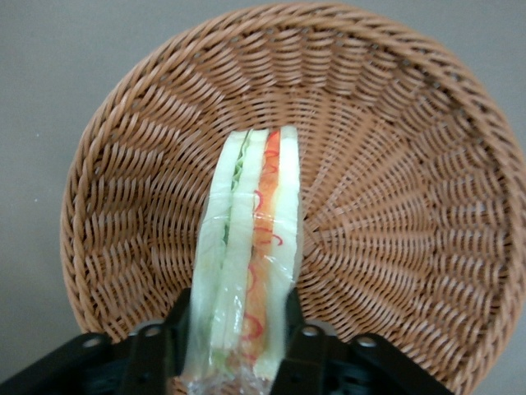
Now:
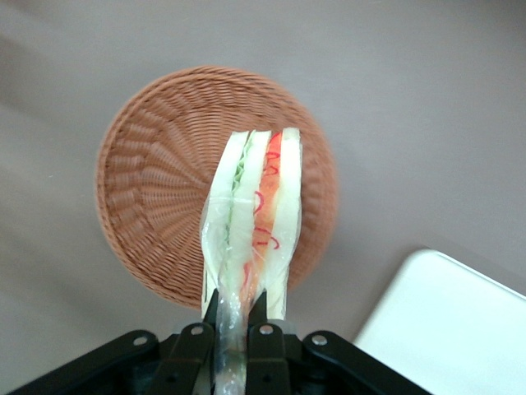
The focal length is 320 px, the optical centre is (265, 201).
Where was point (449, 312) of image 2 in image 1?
out of view
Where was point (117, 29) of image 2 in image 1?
out of view
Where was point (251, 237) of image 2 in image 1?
moved
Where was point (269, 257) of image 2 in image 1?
moved
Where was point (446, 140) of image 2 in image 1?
out of view
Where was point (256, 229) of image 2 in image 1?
moved
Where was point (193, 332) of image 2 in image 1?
on the gripper
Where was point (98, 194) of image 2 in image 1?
[68, 211]
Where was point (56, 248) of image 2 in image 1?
out of view
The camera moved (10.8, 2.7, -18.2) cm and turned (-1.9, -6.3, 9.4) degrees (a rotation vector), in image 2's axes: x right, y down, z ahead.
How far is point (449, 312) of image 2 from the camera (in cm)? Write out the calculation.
Same point in image 1: out of view, so can't triangulate
Estimated depth ≈ 43.0 cm
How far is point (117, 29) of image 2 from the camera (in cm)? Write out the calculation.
Same point in image 1: out of view, so can't triangulate
Estimated depth ≈ 41.4 cm
